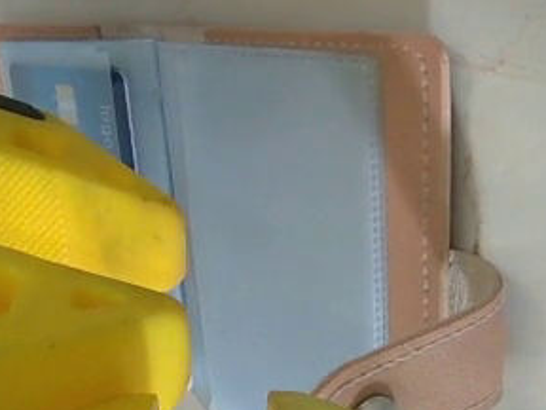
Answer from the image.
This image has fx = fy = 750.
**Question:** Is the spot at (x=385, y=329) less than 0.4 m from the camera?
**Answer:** Yes.

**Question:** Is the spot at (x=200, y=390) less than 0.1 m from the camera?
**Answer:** No.

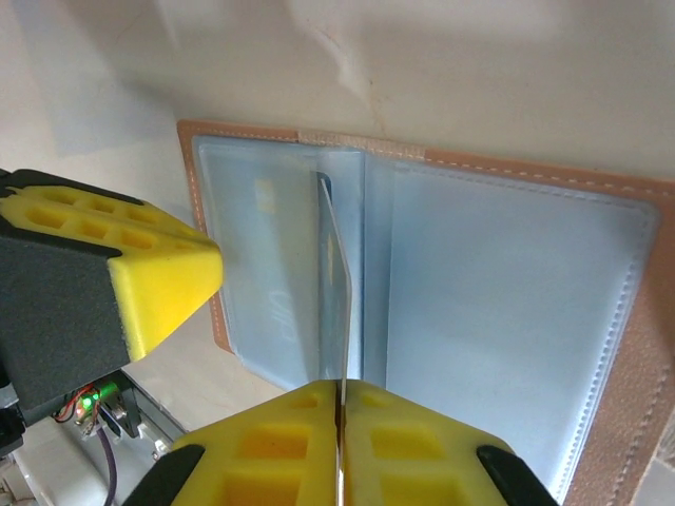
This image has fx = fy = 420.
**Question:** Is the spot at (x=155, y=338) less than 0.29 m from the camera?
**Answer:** Yes.

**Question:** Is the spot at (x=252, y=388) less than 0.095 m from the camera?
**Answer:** No.

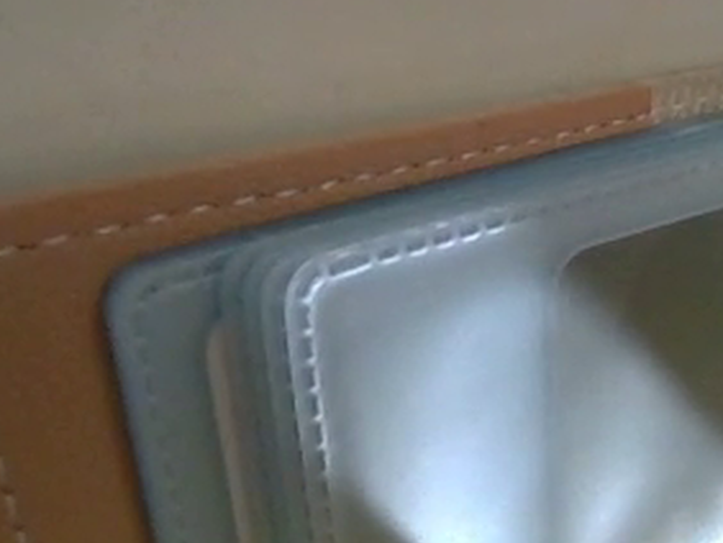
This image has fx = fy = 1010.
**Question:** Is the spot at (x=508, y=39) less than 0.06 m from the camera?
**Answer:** No.

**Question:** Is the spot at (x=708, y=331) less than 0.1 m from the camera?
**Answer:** Yes.

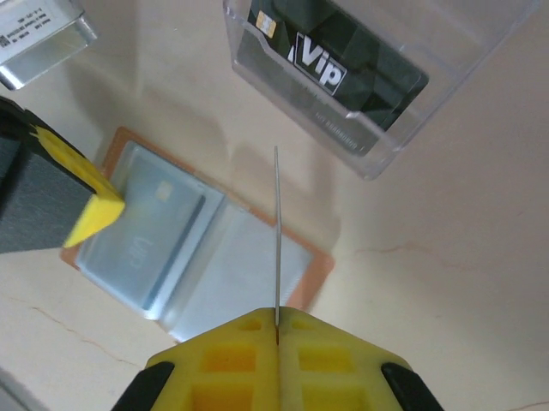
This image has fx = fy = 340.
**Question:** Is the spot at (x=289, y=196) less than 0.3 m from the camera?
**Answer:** Yes.

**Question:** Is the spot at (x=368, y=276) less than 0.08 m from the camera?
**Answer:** No.

